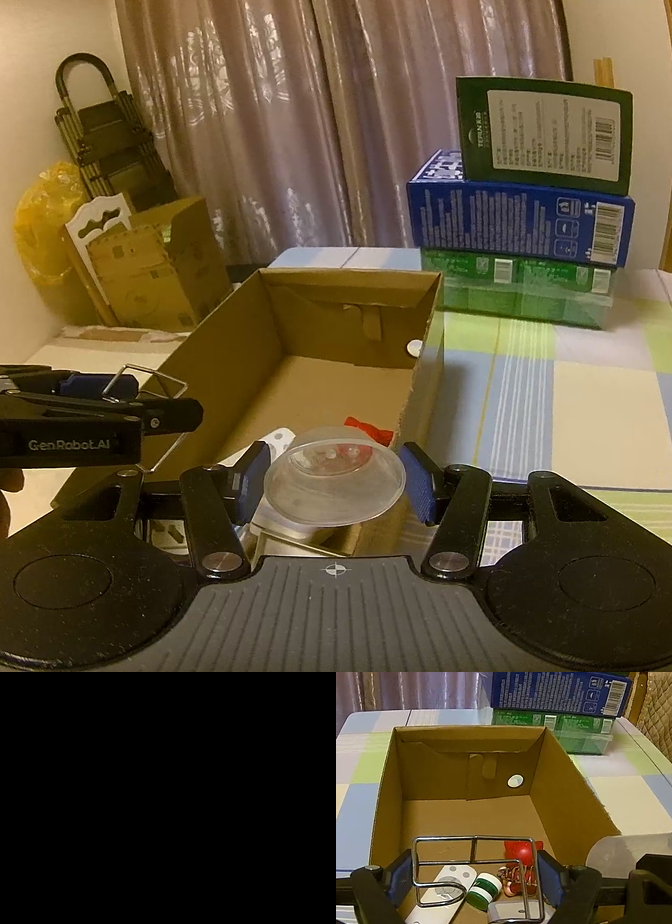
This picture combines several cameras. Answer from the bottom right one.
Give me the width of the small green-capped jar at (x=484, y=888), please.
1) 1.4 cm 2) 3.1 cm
2)
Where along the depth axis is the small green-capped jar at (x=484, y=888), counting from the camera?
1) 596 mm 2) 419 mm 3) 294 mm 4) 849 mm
3)
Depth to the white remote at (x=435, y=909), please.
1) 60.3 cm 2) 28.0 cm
2)
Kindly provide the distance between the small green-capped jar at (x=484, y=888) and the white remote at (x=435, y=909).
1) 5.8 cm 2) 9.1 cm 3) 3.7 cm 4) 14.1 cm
1)
